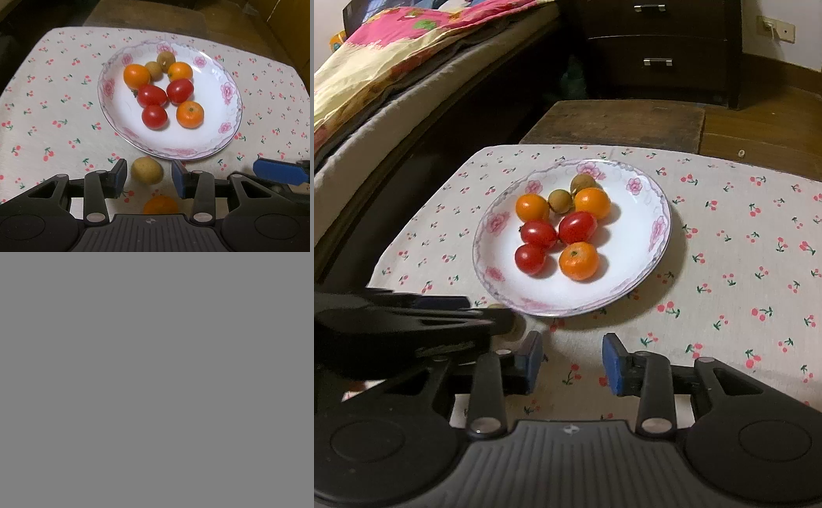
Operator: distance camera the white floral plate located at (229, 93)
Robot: 9.4 inches
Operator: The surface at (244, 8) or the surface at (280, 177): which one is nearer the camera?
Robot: the surface at (280, 177)
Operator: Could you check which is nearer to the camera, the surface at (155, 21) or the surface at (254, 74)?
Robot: the surface at (254, 74)
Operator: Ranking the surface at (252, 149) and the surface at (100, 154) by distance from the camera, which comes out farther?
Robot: the surface at (252, 149)
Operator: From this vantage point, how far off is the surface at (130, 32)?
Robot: 12.1 inches
